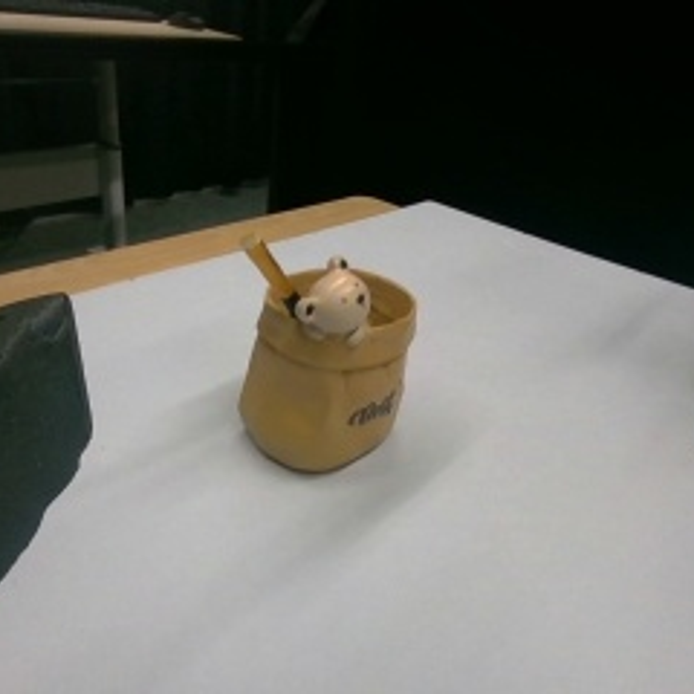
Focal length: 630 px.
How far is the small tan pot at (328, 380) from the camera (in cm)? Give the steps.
True span ≈ 7.4 cm
Opposite edges: (253, 349), (403, 379)
Span in pixels = sqrt((403 - 253)^2 + (379 - 349)^2) = 153 px
Depth = focal length * true span / span in pixels = 630 * 7.4 / 153 = 30.5 cm
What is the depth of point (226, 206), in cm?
246.4
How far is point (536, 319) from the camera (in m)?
0.497
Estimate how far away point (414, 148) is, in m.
1.106
